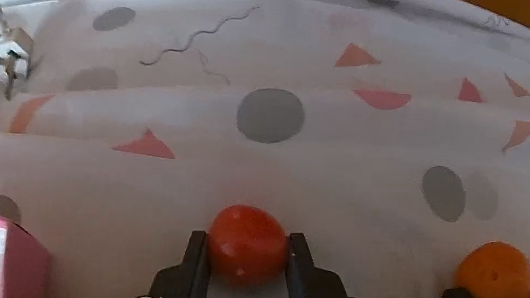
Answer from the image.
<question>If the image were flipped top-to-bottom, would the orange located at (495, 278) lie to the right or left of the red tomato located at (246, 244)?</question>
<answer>Right</answer>
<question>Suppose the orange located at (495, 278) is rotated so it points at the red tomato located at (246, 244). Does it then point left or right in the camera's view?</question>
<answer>Left</answer>
